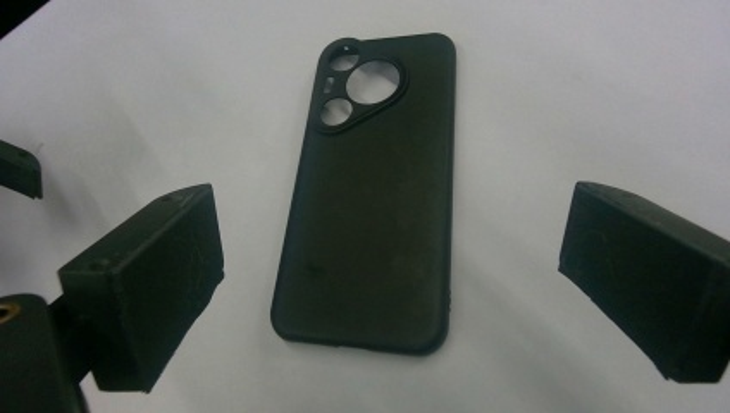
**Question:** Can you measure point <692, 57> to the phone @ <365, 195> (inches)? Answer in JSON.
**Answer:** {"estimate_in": 6.5}

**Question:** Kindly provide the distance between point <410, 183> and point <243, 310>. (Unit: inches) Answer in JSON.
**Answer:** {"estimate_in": 3.9}

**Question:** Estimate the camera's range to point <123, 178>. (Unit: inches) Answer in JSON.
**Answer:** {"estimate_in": 9.2}

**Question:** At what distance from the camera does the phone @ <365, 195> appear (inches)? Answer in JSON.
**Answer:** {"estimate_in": 6.9}

